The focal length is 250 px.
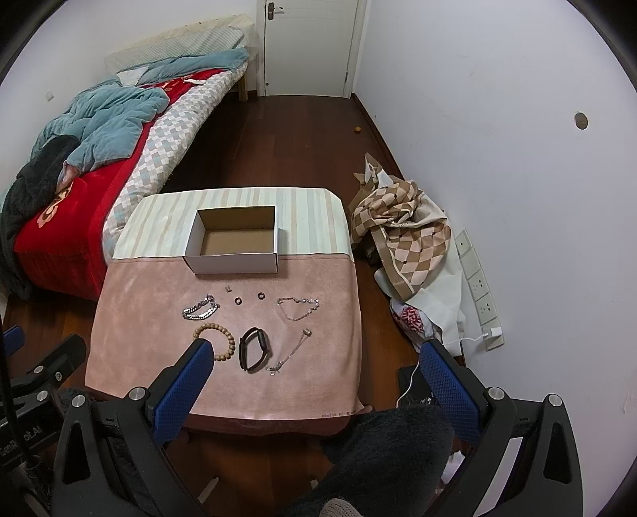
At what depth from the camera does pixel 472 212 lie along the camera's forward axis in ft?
2.448

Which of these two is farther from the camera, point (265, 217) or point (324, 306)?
point (265, 217)

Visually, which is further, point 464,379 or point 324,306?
point 324,306

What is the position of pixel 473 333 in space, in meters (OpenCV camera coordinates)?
(0.570, 0.233, 0.744)

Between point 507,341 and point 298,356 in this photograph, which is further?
point 507,341

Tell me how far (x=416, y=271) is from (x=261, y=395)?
65.8cm

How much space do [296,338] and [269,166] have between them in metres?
1.222

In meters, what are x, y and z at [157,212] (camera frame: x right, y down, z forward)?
(-0.430, -0.156, 0.551)

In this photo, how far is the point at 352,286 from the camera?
20.23 inches

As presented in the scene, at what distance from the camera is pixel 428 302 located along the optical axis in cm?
77.1

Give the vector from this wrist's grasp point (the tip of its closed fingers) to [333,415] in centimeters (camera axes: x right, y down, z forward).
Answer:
(2.6, 21.0, 23.5)

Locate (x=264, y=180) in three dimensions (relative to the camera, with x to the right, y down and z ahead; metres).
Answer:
(-0.297, -0.503, 1.296)

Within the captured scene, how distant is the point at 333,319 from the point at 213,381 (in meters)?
0.249

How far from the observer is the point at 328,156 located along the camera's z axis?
1.466 meters

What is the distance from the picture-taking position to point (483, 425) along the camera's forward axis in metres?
0.054

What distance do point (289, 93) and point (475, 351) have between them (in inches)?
102.08

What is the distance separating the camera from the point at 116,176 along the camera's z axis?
1.789 ft

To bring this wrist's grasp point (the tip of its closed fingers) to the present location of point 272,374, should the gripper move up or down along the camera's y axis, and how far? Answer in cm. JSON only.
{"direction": "down", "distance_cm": 14.3}

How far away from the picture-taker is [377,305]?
0.961 m

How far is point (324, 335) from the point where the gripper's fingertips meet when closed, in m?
0.320

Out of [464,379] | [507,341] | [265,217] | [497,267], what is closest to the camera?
[464,379]

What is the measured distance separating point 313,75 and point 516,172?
2.182 metres

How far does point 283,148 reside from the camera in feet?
4.829

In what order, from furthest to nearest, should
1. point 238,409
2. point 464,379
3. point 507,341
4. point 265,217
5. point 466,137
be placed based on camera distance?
1. point 466,137
2. point 507,341
3. point 265,217
4. point 238,409
5. point 464,379

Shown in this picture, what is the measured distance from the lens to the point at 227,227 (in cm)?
52.9

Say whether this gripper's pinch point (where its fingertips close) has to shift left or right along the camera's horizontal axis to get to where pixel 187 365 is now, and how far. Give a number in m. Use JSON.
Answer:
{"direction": "left", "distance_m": 0.053}

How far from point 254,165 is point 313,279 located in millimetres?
1147
